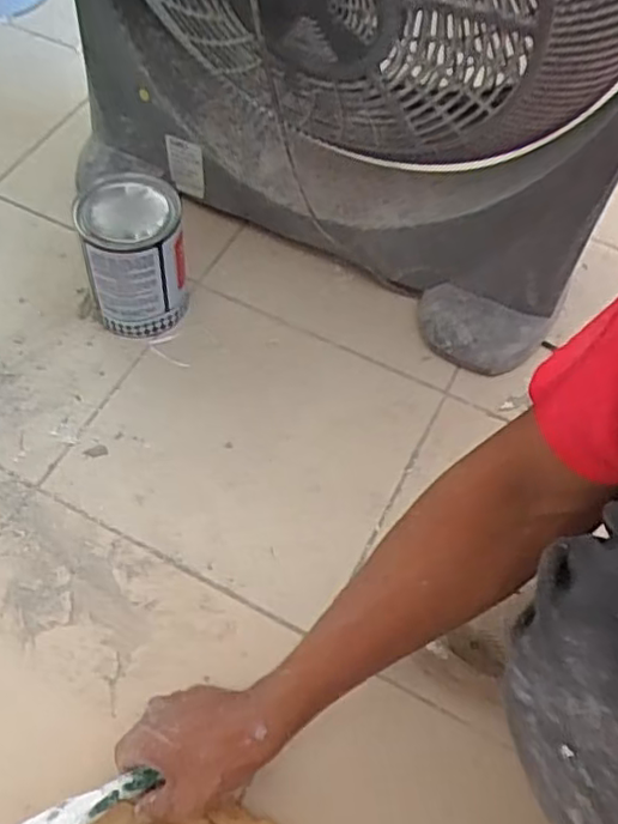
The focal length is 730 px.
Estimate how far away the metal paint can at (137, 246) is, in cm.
76.7
